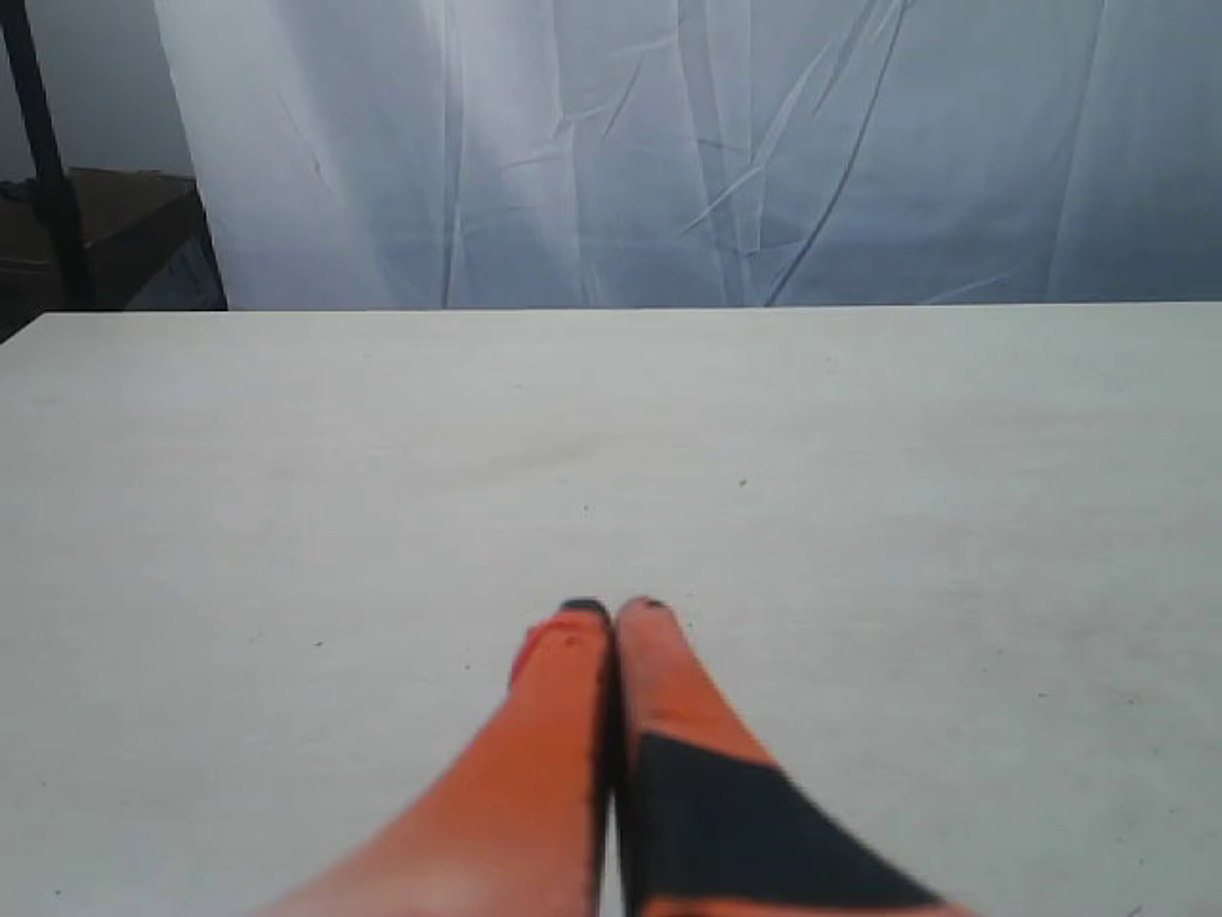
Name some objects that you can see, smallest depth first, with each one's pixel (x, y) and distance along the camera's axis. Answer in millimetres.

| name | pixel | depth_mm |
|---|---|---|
| black metal pole | [56, 203] | 742 |
| translucent plastic sheet | [358, 153] | 760 |
| brown cardboard box | [147, 239] | 870 |

